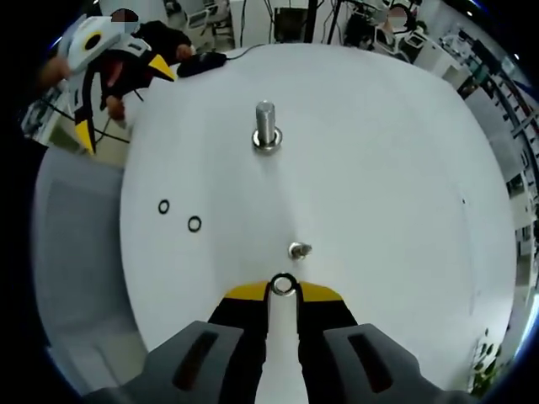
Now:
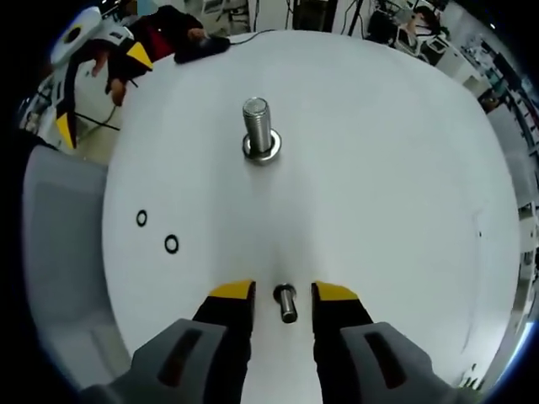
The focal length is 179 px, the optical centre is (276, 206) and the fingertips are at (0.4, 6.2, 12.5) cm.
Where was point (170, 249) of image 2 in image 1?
[193, 228]
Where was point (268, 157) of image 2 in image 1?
[273, 147]
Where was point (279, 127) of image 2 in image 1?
[278, 125]
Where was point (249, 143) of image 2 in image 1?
[257, 136]
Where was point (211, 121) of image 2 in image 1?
[221, 123]
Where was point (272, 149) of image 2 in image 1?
[275, 141]
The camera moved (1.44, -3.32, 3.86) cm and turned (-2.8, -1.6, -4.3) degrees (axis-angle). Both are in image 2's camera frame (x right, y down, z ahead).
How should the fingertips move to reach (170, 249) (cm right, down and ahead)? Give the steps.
In image 1: (193, 228)
Lens distortion: too large to triangulate
Depth by eye ≈ 15.2 cm
Right of the camera ≈ -10.5 cm
Down from the camera ≈ 4.3 cm
Offset = (right, down, depth) − fingertips = (-10.5, 4.3, 15.2) − (0.4, 6.2, 12.5) = (-10.9, -1.9, 2.7) cm
Is that point where the fingertips would close? no
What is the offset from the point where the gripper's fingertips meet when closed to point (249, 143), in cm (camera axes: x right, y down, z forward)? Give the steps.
In image 1: (257, 136)
Lens distortion: small
Without the rotation = (257, 136) rotated by (2.8, 1.6, 4.3) degrees = (267, 125)
Disparity in x = 267 − 249 = 18 px
Pixels from centre = 267 − 276 = -9 px
Depth = (focal length × move right − pixels from centre × move ahead) / disparity = (179 × 1.44 − (-9) × 3.86) / 18 = (257.76 − (-34.74)) / 18 = 292.5 / 18 = 16.2 cm
Right of the camera ≈ -2.5 cm
Down from the camera ≈ -6.0 cm
Offset = (right, down, depth) − fingertips = (-2.5, -6.0, 16.2) − (0.4, 6.2, 12.5) = (-2.9, -12.2, 3.7) cm
Is that point where the fingertips would close? no
